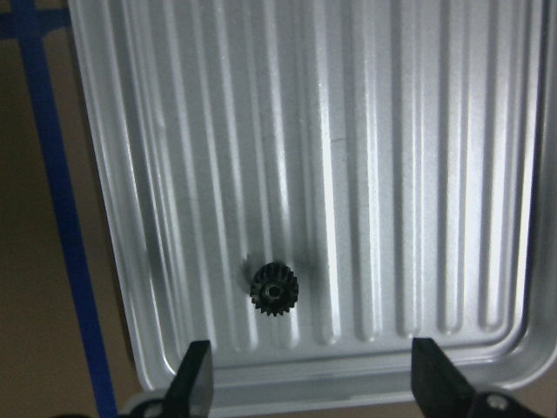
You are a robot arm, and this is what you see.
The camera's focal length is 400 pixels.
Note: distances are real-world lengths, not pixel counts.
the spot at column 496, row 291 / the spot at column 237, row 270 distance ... 12.5 cm
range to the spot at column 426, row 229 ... 18.7 cm
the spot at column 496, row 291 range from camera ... 19.5 cm
